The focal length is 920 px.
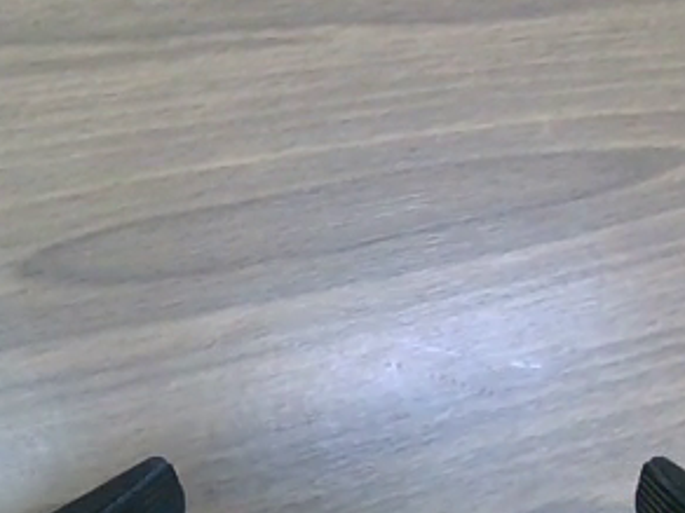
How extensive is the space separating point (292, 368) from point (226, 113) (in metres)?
0.054

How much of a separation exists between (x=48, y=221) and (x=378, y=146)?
2.72 inches

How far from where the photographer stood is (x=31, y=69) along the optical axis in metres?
0.187

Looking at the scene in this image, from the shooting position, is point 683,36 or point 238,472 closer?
point 238,472

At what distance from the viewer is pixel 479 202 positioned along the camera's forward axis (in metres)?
0.206

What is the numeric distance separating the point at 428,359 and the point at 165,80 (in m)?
0.077

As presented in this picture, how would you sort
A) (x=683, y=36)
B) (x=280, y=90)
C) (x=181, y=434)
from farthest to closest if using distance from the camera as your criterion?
(x=683, y=36), (x=280, y=90), (x=181, y=434)

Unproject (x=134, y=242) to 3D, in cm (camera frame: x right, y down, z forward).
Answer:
(-3.9, -0.2, 18.3)

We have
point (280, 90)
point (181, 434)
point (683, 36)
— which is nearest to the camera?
point (181, 434)

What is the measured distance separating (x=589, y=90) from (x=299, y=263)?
0.086 m

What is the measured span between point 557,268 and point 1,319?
116 mm

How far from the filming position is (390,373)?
0.623ft

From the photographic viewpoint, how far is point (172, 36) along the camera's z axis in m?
0.197

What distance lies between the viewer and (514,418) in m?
0.194

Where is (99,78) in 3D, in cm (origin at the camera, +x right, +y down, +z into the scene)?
(-4.7, -3.4, 19.0)

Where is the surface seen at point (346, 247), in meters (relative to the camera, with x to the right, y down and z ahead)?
(0.001, -0.002, 0.195)

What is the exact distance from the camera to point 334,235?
0.195 m

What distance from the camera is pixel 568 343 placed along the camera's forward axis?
7.99 inches

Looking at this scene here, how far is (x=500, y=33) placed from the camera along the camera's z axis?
0.219 metres

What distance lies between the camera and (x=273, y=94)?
0.199 metres

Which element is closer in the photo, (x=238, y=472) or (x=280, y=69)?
(x=238, y=472)

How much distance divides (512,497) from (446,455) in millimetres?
17
